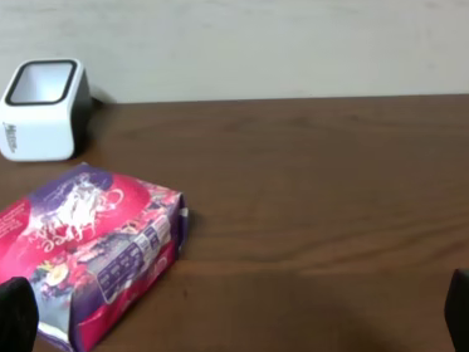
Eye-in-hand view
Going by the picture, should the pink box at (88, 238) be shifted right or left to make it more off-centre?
left
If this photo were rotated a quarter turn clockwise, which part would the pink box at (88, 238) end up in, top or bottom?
top
